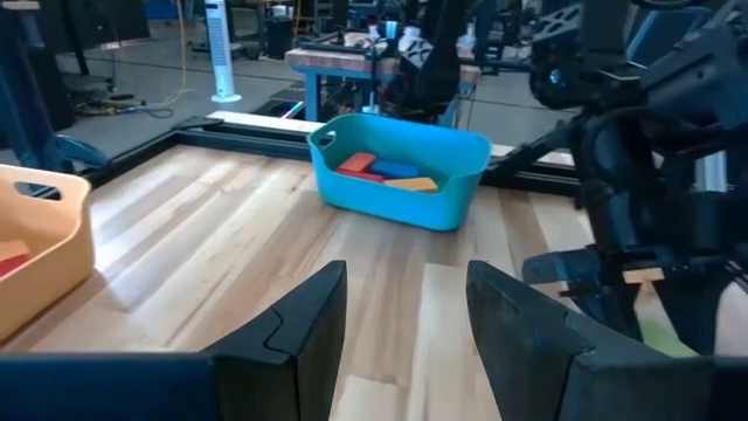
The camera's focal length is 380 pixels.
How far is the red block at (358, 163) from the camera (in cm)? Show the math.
Actual size ≈ 3.9 cm
Edge pixels: (343, 163), (372, 163)
Apparent size = 372 − 343 = 29 px
Distance = focal length × actual size ÷ apparent size = 380 × 3.9 ÷ 29 = 51.1 cm
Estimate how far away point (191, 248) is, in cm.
37.4
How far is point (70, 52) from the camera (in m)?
3.530
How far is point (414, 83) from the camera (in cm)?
49.6
